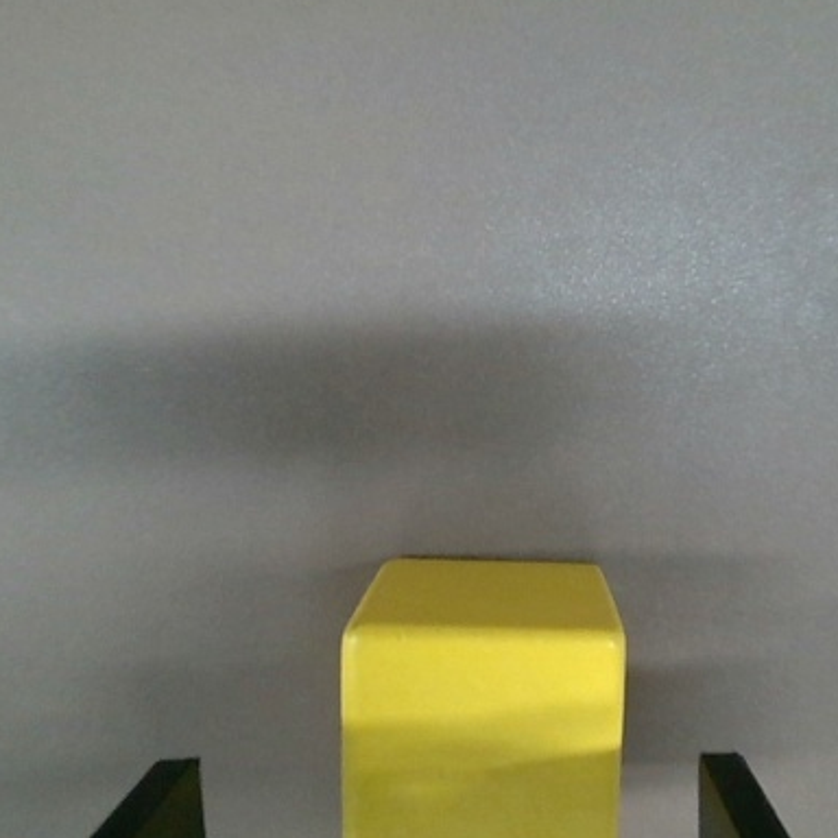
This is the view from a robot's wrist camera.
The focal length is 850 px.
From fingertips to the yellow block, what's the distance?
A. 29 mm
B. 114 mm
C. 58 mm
A. 29 mm
